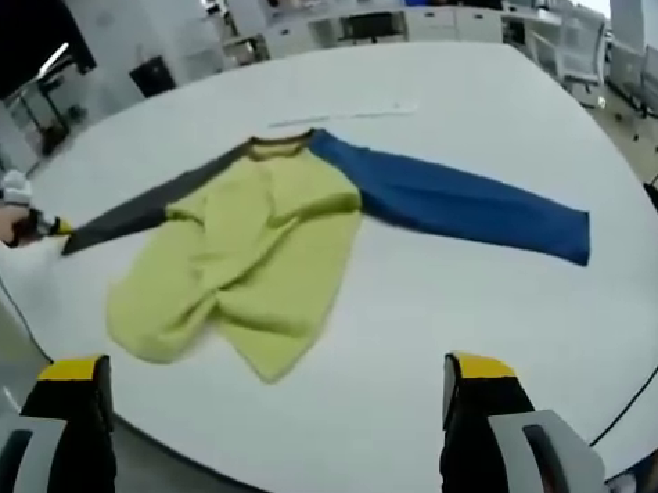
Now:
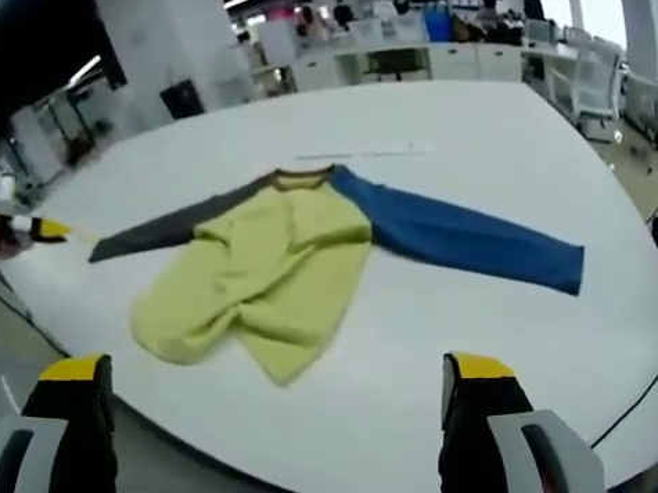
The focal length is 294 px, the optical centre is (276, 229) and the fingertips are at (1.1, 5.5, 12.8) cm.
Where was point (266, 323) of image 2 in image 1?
[248, 311]
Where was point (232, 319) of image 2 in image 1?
[210, 309]
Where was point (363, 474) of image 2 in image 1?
[365, 476]
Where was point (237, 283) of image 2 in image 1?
[214, 267]
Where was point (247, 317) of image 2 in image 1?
[226, 306]
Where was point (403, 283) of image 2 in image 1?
[398, 255]
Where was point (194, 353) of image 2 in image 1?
[173, 350]
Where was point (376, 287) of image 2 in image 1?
[368, 261]
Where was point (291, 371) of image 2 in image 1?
[279, 365]
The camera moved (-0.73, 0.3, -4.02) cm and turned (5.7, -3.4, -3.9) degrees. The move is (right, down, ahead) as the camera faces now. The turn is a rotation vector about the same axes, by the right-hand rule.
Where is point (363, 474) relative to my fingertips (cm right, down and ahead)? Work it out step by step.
Match in image 1: (365, 476)
Lens distortion: too large to triangulate
Depth ≈ 17.2 cm
Right of the camera ≈ 7.3 cm
Down from the camera ≈ 20.3 cm
From the fingertips = (right, down, depth) − fingertips = (7.3, 20.3, 17.2) − (1.1, 5.5, 12.8) = (6.2, 14.8, 4.4) cm
Is that point where the fingertips would close? no
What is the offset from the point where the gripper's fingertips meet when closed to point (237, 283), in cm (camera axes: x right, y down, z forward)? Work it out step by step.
Match in image 1: (214, 267)
Lens distortion: too large to triangulate
Depth ≈ 37.7 cm
Right of the camera = (x − centre x) × depth / focal length = (237 − 276) × 37.7 / 294 = -5.0 cm
Down from the camera = (y − centre y) × depth / focal length = (283 − 229) × 37.7 / 294 = 6.9 cm
From the fingertips = (right, down, depth) − fingertips = (-5.0, 6.9, 37.7) − (1.1, 5.5, 12.8) = (-6.1, 1.4, 24.9) cm
Is that point where the fingertips would close? no
